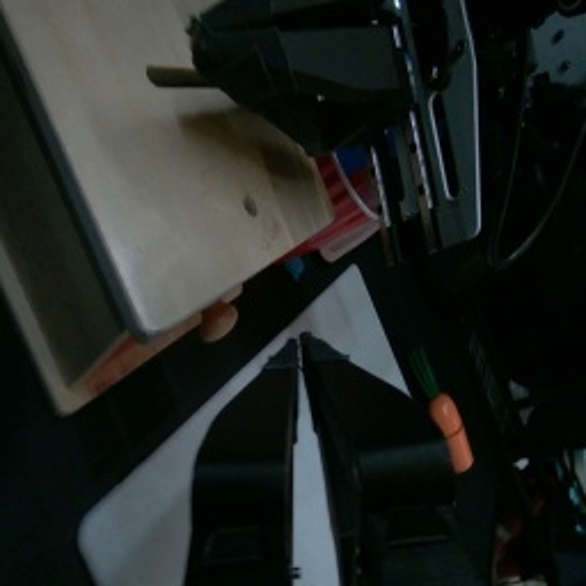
point x=223, y=417 z distance from camera ... 8.8 cm.
pixel of the box ... x=161, y=207
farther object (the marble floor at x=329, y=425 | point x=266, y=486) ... Can't see any marble floor.
